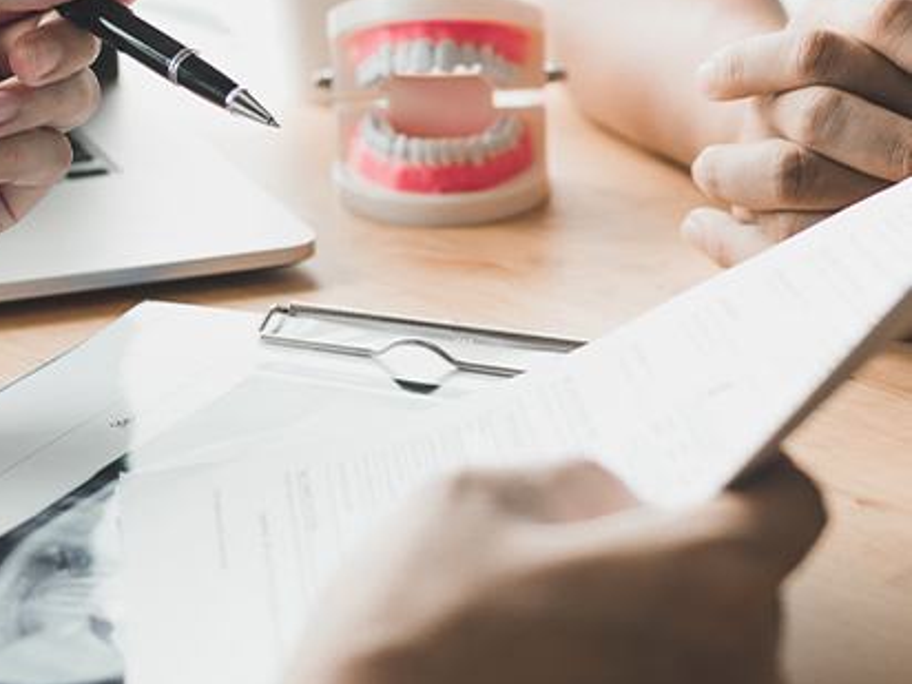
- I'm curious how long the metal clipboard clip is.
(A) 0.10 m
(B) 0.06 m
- (A) 0.10 m
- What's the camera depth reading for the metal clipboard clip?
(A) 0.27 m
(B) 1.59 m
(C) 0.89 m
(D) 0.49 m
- (C) 0.89 m
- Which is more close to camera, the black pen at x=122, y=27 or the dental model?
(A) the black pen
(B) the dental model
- (A) the black pen
